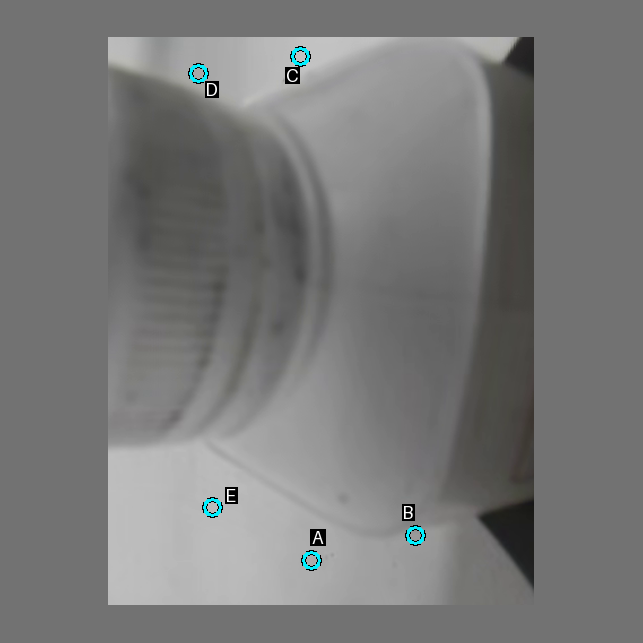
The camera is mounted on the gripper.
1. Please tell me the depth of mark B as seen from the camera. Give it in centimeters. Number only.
14.8
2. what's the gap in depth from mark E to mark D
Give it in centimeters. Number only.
5.5
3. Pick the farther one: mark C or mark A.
mark C
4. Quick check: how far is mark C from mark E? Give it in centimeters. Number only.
17.4
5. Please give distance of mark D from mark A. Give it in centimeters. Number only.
21.9
